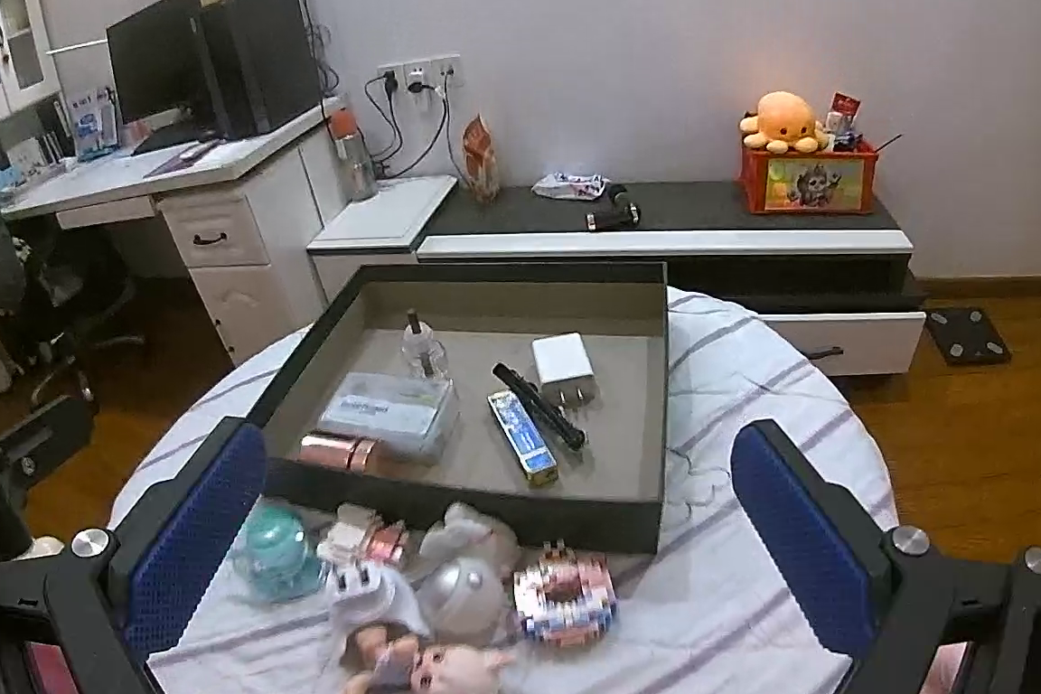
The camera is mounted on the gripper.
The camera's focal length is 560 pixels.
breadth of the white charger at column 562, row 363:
4 cm
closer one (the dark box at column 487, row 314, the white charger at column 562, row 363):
the white charger
